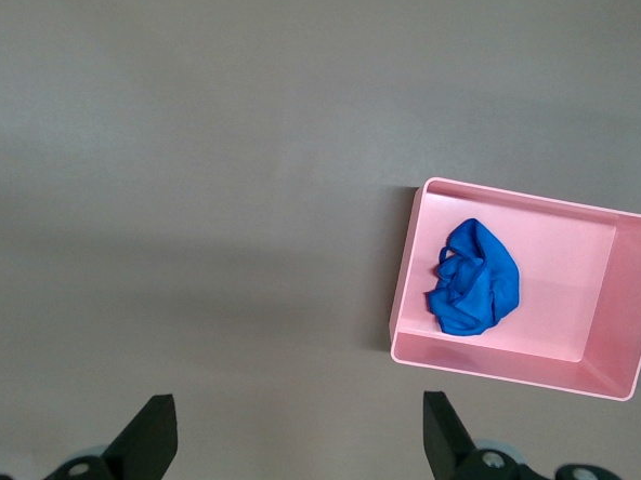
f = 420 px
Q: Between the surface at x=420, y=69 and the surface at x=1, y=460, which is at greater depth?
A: surface at x=1, y=460
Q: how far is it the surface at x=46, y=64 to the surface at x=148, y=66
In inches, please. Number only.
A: 6.0
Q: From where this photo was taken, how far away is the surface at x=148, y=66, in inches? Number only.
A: 24.1
